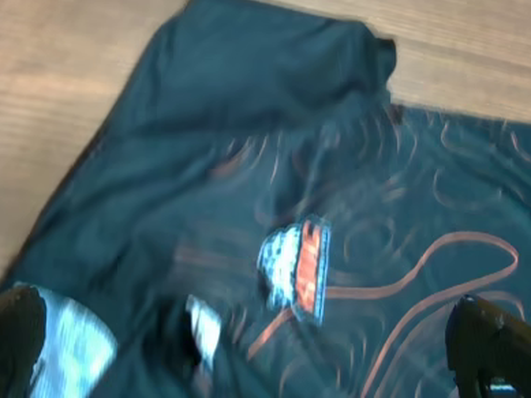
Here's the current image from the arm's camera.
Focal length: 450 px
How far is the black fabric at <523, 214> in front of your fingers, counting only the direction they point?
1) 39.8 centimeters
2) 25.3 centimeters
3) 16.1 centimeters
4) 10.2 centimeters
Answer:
2)
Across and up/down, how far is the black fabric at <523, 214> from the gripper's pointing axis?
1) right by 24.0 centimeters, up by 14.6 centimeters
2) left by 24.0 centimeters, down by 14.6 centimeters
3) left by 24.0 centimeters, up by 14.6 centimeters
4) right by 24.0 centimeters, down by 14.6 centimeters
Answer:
4)
